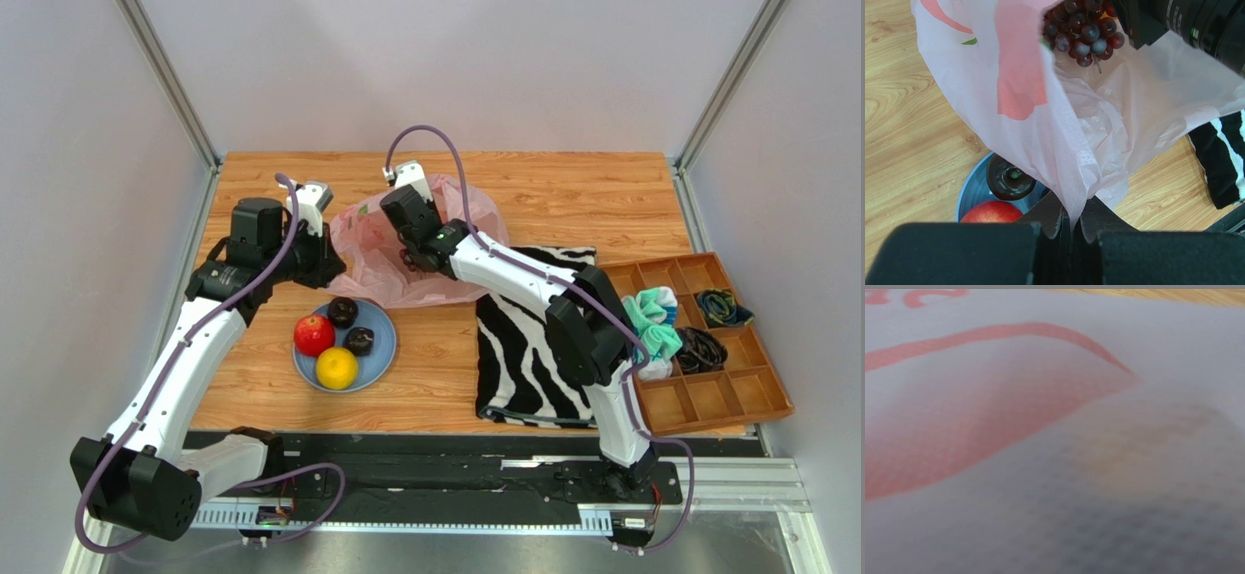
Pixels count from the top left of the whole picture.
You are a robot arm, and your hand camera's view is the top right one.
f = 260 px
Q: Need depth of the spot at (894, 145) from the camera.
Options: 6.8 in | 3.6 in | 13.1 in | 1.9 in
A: 13.1 in
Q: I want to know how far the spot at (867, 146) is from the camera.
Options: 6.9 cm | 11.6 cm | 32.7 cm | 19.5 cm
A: 32.7 cm
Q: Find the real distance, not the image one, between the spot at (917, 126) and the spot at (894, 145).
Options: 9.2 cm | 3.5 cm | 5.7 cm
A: 3.5 cm
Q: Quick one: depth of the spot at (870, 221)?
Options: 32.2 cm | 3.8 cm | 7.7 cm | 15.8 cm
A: 32.2 cm
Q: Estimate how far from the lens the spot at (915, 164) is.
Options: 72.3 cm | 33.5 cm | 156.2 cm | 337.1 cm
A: 33.5 cm
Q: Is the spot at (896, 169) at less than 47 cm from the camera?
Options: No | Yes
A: Yes
